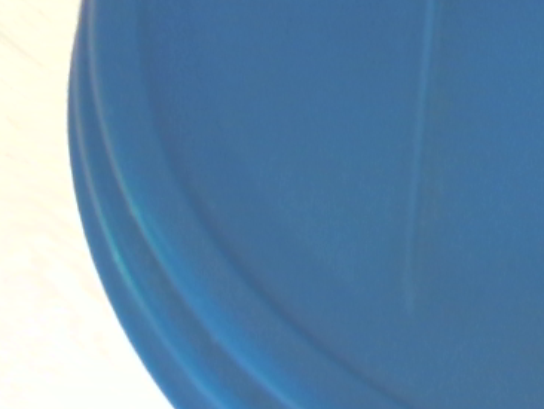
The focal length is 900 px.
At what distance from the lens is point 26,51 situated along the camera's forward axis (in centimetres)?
33.0

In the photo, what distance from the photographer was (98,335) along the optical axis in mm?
406

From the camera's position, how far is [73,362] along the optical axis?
1.348 feet

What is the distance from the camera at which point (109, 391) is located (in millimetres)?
425
